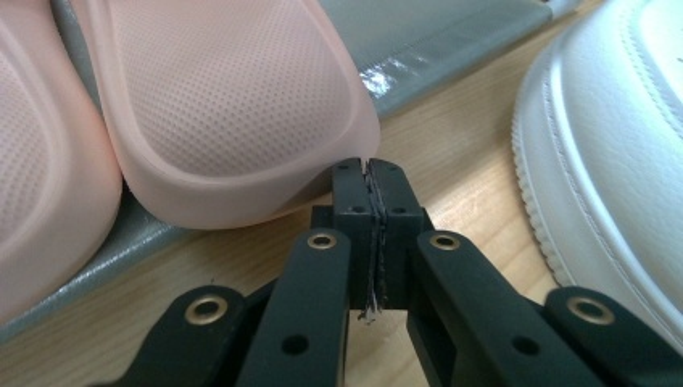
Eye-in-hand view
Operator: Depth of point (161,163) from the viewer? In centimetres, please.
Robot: Around 10 cm
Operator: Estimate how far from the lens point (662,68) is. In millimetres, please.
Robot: Around 106 mm
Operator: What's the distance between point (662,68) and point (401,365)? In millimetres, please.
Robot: Around 121 mm
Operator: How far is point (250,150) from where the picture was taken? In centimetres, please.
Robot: Around 11 cm
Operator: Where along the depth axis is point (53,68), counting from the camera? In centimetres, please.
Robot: Around 12 cm
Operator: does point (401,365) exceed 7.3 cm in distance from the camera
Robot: Yes
